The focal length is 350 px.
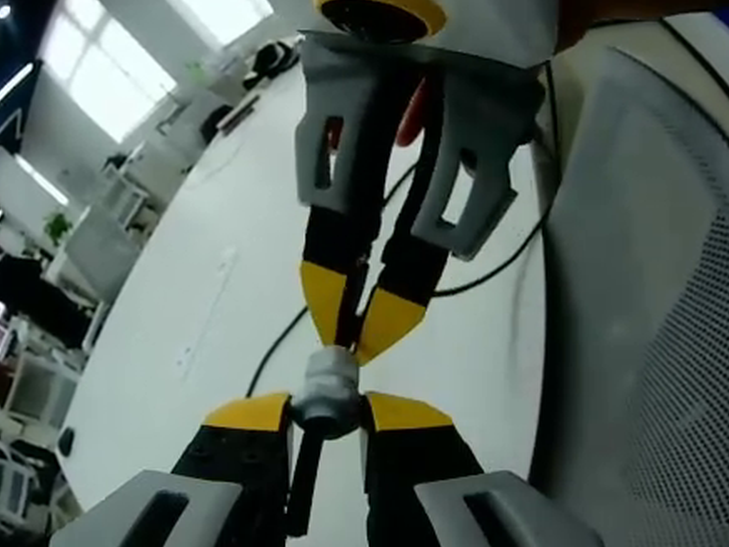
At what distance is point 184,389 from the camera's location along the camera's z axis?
547 mm

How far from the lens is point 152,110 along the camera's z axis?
2.665 meters

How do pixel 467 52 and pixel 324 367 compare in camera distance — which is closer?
pixel 467 52

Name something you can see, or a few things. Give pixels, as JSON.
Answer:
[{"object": "small white cable gland", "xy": [322, 389]}]

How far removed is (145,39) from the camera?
80.25 inches

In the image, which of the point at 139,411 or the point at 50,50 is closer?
the point at 139,411

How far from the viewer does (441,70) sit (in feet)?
0.307

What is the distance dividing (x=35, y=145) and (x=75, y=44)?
224.4 cm

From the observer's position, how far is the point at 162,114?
261.1 cm

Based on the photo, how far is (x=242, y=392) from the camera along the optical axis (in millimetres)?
482

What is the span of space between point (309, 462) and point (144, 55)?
342.0cm

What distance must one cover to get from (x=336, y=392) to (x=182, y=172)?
3.442m

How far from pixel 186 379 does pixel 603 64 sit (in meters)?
0.718

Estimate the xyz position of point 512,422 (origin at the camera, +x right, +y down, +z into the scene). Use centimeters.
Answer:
(14.4, 14.4, 29.6)

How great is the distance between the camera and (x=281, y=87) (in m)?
1.195

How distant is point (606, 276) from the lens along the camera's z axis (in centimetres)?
26.8

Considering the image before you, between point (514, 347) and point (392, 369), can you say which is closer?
point (514, 347)

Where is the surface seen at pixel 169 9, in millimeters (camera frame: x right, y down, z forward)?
(-1463, -2019, 1830)
